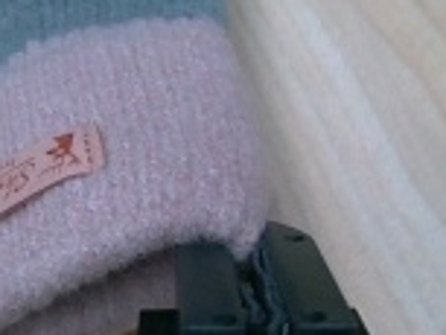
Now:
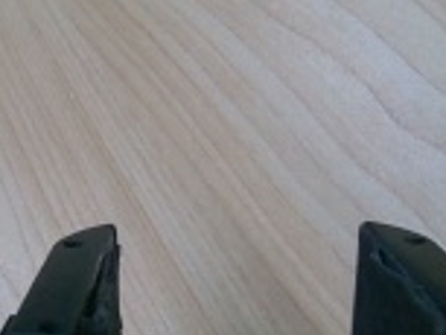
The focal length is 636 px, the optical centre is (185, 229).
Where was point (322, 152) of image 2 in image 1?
[385, 169]
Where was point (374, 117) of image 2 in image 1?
[443, 148]
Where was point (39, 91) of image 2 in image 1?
hidden
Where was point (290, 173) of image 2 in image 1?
[348, 181]
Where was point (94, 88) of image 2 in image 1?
hidden
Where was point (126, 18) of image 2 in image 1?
out of view
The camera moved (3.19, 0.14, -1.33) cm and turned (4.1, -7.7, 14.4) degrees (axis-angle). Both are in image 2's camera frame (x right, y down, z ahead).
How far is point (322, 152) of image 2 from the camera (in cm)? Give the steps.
In image 1: (385, 169)
Lens distortion: small
Corrected for the turn = (385, 169) rotated by (-4.1, 7.7, -14.4) degrees = (464, 151)
Disparity in x = 464 - 322 = 142 px
Pixels from centre = 464 - 185 = 279 px
Depth = (focal length * move right - pixels from centre * move ahead) / disparity = (636 * 3.19 - 279 * (-1.33)) / 142 = (2028.84 - (-371.07)) / 142 = 2399.91 / 142 = 16.9 cm
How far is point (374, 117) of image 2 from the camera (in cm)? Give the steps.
In image 1: (443, 148)
Lens distortion: small
Corrected for the turn = (443, 148) rotated by (-4.1, 7.7, -14.4) degrees = (520, 114)
Disparity in x = 520 - 374 = 146 px
Pixels from centre = 520 - 185 = 335 px
Depth = (focal length * move right - pixels from centre * move ahead) / disparity = (636 * 3.19 - 335 * (-1.33)) / 146 = (2028.84 - (-445.55)) / 146 = 2474.39 / 146 = 16.9 cm
